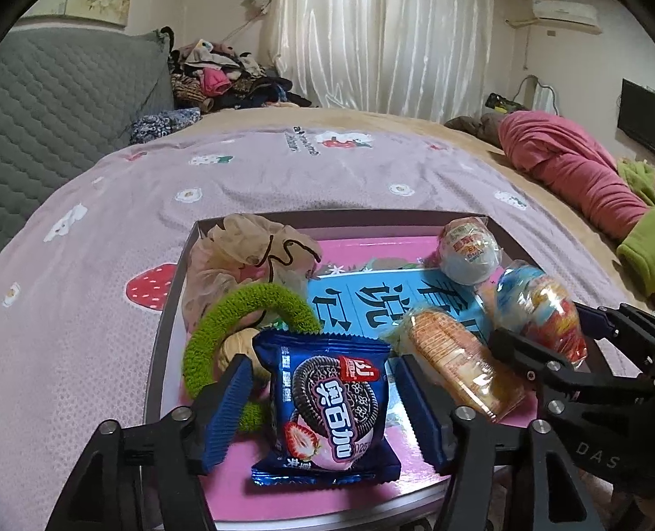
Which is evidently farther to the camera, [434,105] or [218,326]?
[434,105]

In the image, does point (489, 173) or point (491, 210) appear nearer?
point (491, 210)

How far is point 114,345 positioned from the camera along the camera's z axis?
0.473ft

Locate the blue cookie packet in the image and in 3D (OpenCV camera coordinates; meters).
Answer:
(327, 405), at (0.000, 0.056, 0.100)

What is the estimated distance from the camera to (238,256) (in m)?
0.17

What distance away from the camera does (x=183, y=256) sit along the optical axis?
18.2 centimetres

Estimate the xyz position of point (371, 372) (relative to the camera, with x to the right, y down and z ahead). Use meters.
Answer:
(0.020, 0.048, 0.116)

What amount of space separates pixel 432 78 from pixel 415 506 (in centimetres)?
296.6

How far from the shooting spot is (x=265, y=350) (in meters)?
0.11

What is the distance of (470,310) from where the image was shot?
0.645 feet

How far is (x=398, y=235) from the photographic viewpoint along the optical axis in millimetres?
265

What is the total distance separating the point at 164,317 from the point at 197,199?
202 millimetres

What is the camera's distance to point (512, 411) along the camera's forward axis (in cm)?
12.7

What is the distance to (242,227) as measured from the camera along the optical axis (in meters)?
0.18

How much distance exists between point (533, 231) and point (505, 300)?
28.2 cm

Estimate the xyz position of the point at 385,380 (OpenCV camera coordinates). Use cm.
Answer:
(2.8, 5.4, 11.8)

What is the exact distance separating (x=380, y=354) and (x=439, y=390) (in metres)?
0.04

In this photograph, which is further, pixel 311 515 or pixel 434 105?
pixel 434 105

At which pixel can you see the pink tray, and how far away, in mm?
[287, 498], 93 mm
